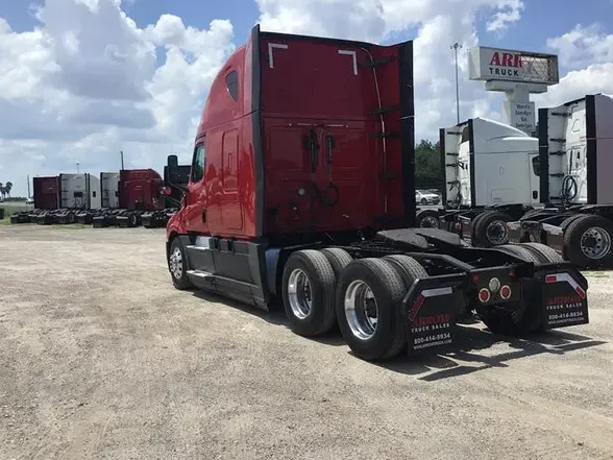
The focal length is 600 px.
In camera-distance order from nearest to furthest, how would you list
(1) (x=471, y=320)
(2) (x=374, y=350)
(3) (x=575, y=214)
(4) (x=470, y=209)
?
1. (2) (x=374, y=350)
2. (1) (x=471, y=320)
3. (3) (x=575, y=214)
4. (4) (x=470, y=209)

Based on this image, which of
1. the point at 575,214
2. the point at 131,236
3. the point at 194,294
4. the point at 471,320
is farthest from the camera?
the point at 131,236

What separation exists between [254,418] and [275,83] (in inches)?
192

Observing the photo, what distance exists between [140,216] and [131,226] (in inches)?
32.4

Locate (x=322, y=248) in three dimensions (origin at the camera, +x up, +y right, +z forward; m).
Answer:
(-0.23, 0.20, 7.39)

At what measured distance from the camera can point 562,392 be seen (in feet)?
15.6

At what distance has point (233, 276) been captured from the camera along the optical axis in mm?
8689

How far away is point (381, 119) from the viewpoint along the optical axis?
28.3ft

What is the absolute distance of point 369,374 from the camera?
536 centimetres

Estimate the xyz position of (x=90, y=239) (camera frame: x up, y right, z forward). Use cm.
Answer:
(-41, -948, 2605)

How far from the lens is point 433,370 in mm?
5433

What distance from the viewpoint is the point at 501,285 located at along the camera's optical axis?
5.93m

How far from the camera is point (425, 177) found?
53.0m

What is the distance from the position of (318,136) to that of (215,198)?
1965mm

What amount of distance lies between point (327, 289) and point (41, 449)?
11.0 feet

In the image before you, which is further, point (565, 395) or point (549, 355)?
point (549, 355)

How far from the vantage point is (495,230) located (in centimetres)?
1516

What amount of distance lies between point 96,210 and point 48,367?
37.3m

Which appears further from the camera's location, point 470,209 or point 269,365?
point 470,209

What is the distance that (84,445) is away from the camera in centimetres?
399

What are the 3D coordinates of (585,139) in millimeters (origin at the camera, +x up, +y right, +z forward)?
(1967, 6039, 13101)

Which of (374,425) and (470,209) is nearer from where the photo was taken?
(374,425)

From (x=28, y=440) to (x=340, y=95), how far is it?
19.6 feet
